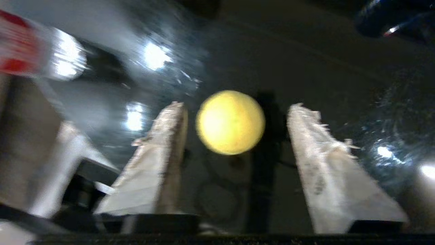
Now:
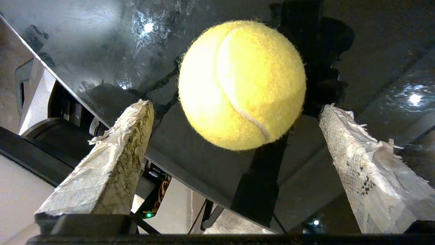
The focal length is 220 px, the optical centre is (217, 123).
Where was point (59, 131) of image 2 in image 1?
[77, 212]
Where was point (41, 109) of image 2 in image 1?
[54, 200]
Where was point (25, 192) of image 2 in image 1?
out of view
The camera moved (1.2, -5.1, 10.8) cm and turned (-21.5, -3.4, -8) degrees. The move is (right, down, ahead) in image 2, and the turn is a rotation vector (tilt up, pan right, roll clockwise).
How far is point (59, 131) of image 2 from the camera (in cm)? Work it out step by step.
Same point in image 1: (77, 212)
Lens distortion: small
With the camera's turn undone = (77, 212) rotated by (21.5, 3.4, 8) degrees = (98, 107)
Disparity in x = 98 - 59 = 39 px
Pixels from centre = 98 - 217 = -119 px
Depth = (focal length * move right - pixels from centre * move ahead) / disparity = (220 * 1.2 - (-119) * 10.8) / 39 = (264 - (-1285.2)) / 39 = 1549.2 / 39 = 39.7 cm
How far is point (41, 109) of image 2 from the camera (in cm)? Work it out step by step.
Same point in image 1: (54, 200)
Lens distortion: small
With the camera's turn undone = (54, 200) rotated by (21.5, 3.4, 8) degrees = (76, 93)
Disparity in x = 76 - 41 = 35 px
Pixels from centre = 76 - 217 = -141 px
Depth = (focal length * move right - pixels from centre * move ahead) / disparity = (220 * 1.2 - (-141) * 10.8) / 35 = (264 - (-1522.8)) / 35 = 1786.8 / 35 = 51.1 cm
